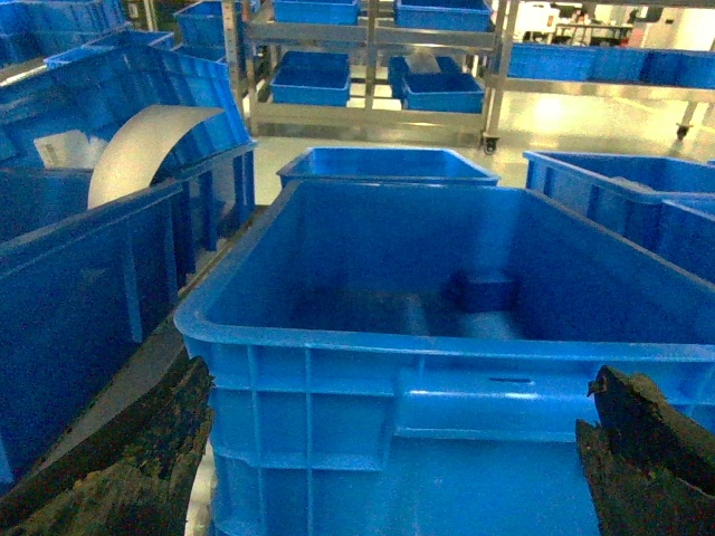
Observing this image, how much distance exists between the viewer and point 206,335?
0.20 m

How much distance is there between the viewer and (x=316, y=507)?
24.6 cm

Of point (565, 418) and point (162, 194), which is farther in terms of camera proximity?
point (162, 194)

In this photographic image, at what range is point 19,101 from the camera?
0.56 meters

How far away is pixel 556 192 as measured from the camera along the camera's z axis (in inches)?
33.90

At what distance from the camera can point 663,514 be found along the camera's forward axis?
75mm

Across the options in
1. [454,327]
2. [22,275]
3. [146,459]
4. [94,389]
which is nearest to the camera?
[146,459]

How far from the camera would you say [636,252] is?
1.154 ft

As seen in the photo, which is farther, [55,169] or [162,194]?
[55,169]

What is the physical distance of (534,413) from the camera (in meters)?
0.20

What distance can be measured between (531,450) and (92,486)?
0.21m

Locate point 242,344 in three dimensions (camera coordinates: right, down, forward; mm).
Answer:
(-55, 29, 197)

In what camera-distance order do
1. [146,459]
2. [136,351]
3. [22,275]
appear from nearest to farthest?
[146,459]
[22,275]
[136,351]

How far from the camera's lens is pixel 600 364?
205mm

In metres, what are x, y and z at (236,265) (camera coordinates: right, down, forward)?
(-0.086, -0.008, 0.292)

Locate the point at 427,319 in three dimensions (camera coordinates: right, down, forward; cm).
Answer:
(7.3, 5.4, 57.4)

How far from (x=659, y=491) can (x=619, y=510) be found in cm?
1.4

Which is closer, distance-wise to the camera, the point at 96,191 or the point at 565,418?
the point at 565,418

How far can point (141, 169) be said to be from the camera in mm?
513

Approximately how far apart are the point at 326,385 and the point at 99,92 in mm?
564

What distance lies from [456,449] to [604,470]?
14.5 cm

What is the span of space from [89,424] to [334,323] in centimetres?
28.0

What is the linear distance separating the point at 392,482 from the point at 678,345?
0.513 feet
